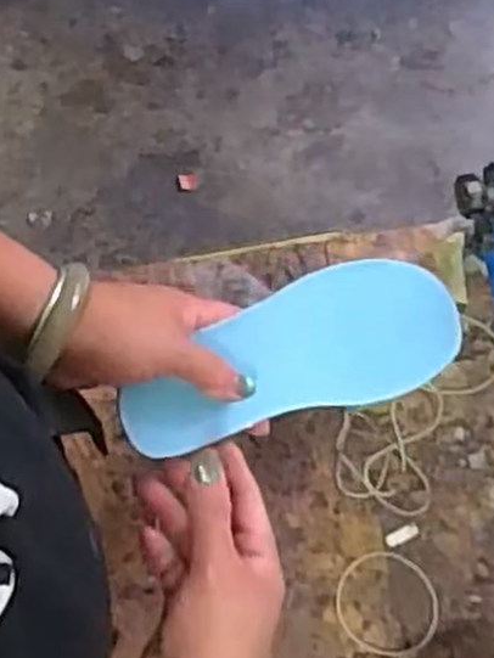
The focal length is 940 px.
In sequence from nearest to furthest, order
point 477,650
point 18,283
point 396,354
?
point 18,283
point 396,354
point 477,650

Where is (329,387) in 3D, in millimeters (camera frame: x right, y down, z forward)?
(47, 31, 574)

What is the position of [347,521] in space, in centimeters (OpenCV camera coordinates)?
(6.9, 13.1, 71.7)

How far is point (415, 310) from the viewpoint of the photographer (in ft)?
1.964

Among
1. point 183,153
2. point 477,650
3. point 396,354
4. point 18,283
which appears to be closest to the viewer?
point 18,283

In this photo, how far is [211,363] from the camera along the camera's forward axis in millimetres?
513

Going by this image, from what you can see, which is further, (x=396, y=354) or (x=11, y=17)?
(x=11, y=17)

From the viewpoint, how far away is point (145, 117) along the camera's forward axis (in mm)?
1523

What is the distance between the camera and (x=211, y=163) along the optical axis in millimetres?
1508

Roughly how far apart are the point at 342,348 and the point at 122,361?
0.490ft

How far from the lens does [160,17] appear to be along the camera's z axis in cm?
159.0

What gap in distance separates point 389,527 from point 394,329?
7.20 inches

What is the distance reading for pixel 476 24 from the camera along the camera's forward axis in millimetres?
1606

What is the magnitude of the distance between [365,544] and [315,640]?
0.071m

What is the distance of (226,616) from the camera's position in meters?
0.492

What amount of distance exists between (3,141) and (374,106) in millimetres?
622

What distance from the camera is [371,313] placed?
58.9 cm

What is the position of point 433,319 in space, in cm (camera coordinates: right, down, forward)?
(11.4, -0.9, 60.2)

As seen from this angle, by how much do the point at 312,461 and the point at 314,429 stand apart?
2.2cm

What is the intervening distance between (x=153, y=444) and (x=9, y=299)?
0.120m

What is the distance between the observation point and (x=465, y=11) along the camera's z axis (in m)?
1.615

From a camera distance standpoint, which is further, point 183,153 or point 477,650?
point 183,153

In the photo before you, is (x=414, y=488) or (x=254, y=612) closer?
(x=254, y=612)
